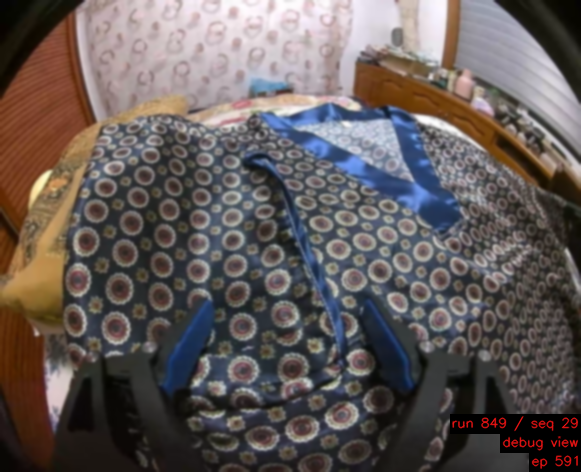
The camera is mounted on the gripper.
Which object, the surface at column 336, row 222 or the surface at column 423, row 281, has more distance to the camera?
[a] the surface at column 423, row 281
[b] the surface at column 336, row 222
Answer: b
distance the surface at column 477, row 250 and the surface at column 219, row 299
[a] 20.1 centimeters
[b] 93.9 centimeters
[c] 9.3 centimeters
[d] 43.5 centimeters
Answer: a
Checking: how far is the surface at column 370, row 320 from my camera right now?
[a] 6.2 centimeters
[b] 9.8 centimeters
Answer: b
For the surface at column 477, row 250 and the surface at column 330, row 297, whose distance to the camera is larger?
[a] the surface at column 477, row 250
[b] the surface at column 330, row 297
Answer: a
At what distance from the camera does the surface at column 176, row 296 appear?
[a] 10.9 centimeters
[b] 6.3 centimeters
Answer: a
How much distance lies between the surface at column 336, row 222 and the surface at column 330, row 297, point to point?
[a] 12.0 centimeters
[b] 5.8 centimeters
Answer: b
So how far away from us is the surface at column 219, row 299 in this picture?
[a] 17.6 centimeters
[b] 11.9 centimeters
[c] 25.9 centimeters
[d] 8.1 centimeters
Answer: b
